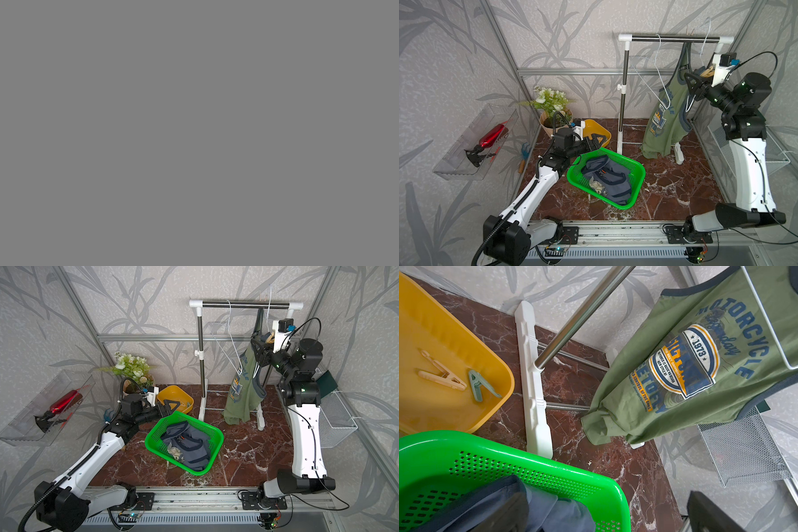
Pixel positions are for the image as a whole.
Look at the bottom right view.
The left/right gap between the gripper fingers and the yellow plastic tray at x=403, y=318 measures 33.1 cm left.
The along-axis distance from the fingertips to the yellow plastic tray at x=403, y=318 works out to 24.6 cm.
